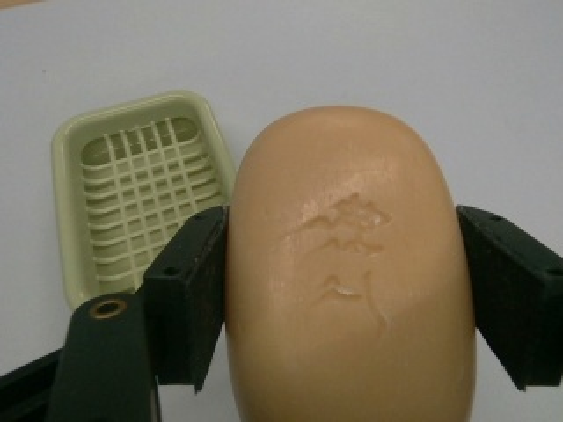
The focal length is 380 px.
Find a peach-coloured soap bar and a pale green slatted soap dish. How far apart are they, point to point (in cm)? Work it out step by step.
Peach-coloured soap bar: at (350, 315), depth ≈ 7.3 cm
Pale green slatted soap dish: at (145, 169), depth ≈ 21.1 cm
Offset across the image ≈ 10.6 cm
Depth offset = 21.1 − 7.3 = 13.8 cm
Straight-line distance = √(offset across the image² + depth offset²) = √(10.6² + 13.8²) = 17.4 cm
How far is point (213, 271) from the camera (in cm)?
8.1
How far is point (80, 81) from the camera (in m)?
0.27
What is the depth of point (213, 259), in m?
0.08
